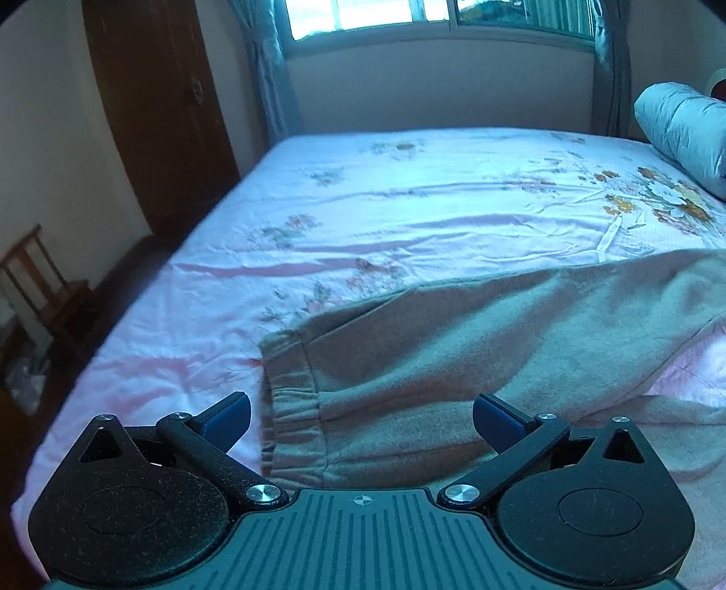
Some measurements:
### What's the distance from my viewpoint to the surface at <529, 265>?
Roughly 43 cm

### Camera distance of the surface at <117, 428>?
Roughly 8 cm

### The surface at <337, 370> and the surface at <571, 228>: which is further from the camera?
The surface at <571, 228>

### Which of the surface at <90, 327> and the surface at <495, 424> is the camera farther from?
The surface at <90, 327>

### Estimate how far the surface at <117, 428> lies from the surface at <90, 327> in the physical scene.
Roughly 187 cm

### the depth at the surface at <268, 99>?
Roughly 128 cm

